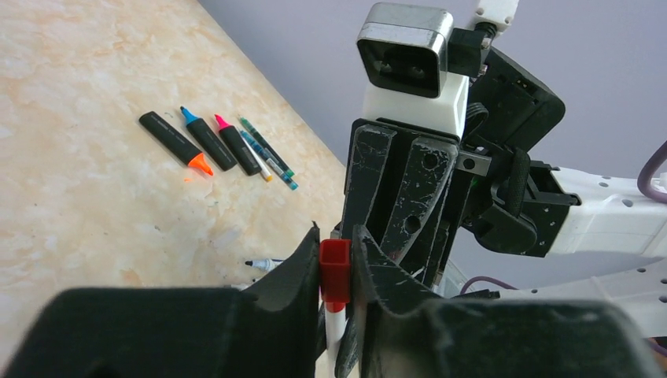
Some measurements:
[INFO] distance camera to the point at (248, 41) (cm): 68.8
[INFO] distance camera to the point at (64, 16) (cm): 39.7
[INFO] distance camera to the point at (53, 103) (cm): 32.9
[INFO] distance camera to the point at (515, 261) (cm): 68.7
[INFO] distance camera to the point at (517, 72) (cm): 21.5
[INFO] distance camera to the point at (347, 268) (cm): 12.3
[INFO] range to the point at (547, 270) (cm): 66.8
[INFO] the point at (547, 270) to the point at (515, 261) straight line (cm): 5.8
